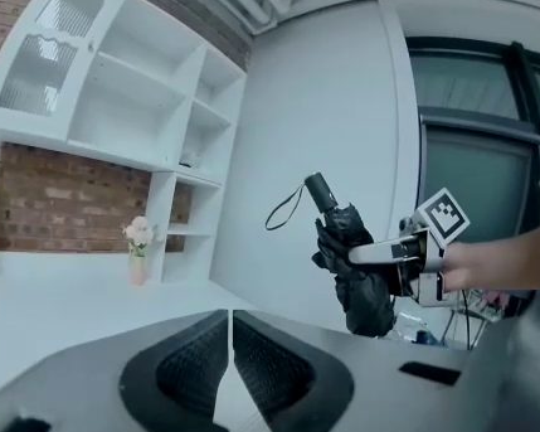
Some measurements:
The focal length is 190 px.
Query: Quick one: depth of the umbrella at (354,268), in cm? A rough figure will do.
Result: 30 centimetres.
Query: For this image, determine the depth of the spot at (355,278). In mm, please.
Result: 300 millimetres.
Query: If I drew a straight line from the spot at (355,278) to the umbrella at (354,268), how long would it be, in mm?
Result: 16 millimetres.
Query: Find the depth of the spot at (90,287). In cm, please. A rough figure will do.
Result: 49 centimetres.
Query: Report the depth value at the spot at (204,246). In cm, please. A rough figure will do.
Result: 95 centimetres.
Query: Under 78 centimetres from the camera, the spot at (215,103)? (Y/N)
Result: N.
